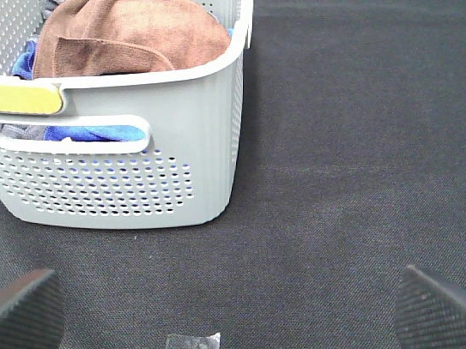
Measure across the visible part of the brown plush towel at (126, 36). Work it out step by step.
Actual span ~ 20.3 cm
Endpoints: (39, 39), (227, 33)
Span in pixels = sqrt((227 - 39)**2 + (39 - 33)**2) = 188 px
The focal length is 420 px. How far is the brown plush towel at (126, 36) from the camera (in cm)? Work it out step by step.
Distance = focal length * actual span / span in pixels = 420 * 20.3 / 188 = 45.4 cm
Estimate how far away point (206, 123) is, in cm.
31.1
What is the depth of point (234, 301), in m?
0.372
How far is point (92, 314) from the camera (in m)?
0.367
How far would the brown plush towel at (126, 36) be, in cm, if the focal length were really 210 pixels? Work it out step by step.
Distance = focal length * actual span / span in pixels = 210 * 20.3 / 188 = 22.7 cm
